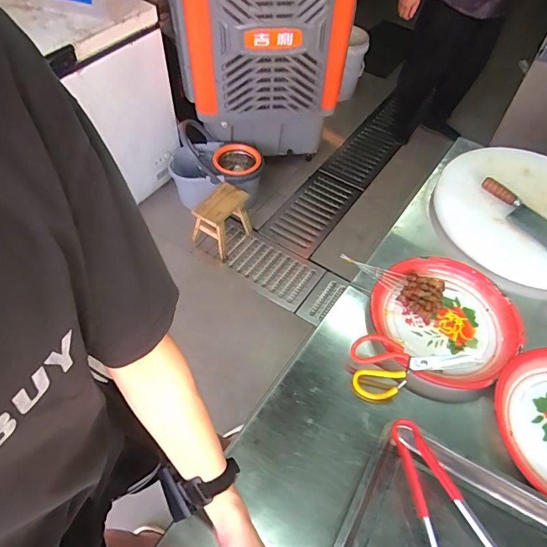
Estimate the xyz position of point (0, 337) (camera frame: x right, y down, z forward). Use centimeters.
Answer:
(-15.4, 3.6, 23.7)

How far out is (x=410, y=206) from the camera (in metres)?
1.10

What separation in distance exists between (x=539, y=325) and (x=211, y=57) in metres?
1.51

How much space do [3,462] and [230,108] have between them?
1.78 m

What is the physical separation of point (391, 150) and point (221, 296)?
134.7 cm

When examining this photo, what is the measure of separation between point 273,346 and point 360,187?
105.5 cm

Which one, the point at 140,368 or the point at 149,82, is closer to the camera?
the point at 140,368

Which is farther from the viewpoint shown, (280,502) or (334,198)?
(334,198)

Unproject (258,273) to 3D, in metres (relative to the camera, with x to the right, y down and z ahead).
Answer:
(-0.065, 0.002, 1.907)

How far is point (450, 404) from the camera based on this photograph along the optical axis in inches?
29.73

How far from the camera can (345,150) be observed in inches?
94.45

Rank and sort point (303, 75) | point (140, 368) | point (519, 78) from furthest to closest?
point (519, 78)
point (303, 75)
point (140, 368)

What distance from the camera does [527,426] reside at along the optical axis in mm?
734

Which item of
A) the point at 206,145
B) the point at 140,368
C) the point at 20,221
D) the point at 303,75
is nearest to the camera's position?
the point at 20,221

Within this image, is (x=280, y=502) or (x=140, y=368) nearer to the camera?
(x=140, y=368)

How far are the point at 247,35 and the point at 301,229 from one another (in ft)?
2.84

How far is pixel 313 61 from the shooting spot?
1.72 meters

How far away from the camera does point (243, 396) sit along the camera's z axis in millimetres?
1543

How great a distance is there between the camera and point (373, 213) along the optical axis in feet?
6.85

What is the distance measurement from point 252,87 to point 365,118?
1.02 m

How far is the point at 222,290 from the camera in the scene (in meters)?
1.89

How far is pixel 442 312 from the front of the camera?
863 mm

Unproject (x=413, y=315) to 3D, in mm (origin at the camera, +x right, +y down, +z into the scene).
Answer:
(293, 88, 859)
